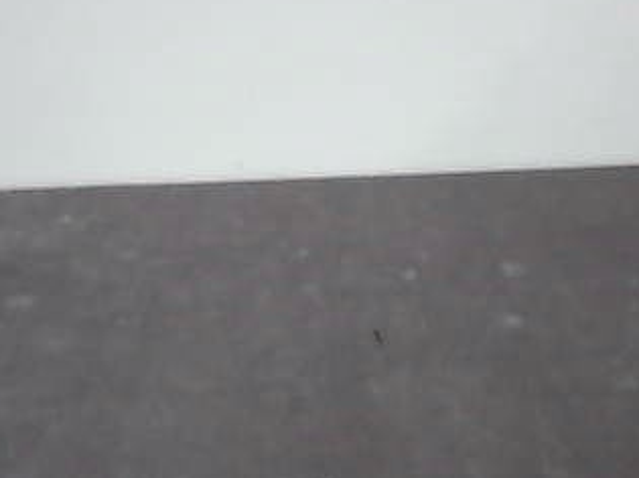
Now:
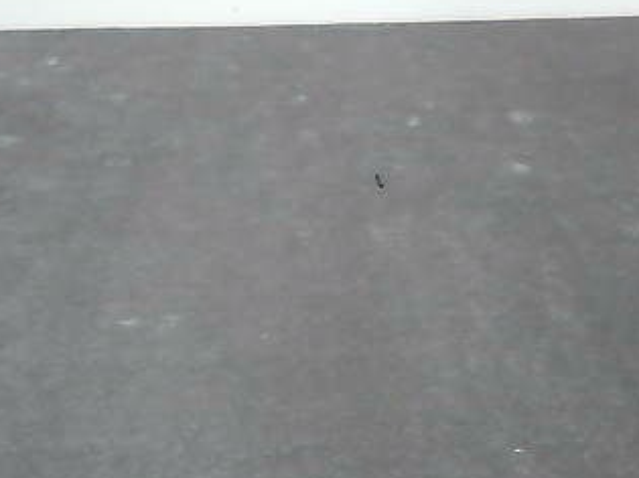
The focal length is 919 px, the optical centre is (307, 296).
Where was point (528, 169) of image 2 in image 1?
[520, 322]
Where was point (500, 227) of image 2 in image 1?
[494, 383]
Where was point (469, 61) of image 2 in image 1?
[462, 213]
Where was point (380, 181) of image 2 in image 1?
[379, 336]
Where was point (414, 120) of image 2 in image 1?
[411, 273]
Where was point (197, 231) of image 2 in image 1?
[204, 391]
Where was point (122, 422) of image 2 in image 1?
out of view
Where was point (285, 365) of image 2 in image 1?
out of view
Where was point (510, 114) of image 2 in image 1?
[502, 266]
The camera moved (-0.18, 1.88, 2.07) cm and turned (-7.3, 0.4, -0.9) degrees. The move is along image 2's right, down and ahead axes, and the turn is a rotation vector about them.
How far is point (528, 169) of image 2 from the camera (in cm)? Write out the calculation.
Same point in image 1: (520, 322)
Lens distortion: small
Without the rotation = (520, 322) rotated by (7.3, -0.4, 0.9) degrees = (515, 208)
Disparity in y = 208 − 169 = 39 px
Pixels from centre = 208 − 296 = -88 px
Depth = (focal length × move down − pixels from centre × move ahead) ÷ disparity = (919 × 1.88 − (-88) × 2.07) ÷ 39 = (1727.72 − (-182.16)) ÷ 39 = 1909.88 ÷ 39 = 49.0 cm
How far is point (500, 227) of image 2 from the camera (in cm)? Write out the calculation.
Same point in image 1: (494, 383)
Lens distortion: small
Without the rotation = (494, 383) rotated by (7.3, -0.4, 0.9) degrees = (486, 268)
Disparity in y = 268 − 227 = 41 px
Pixels from centre = 268 − 296 = -28 px
Depth = (focal length × move down − pixels from centre × move ahead) ÷ disparity = (919 × 1.88 − (-28) × 2.07) ÷ 41 = (1727.72 − (-57.96)) ÷ 41 = 1785.68 ÷ 41 = 43.6 cm
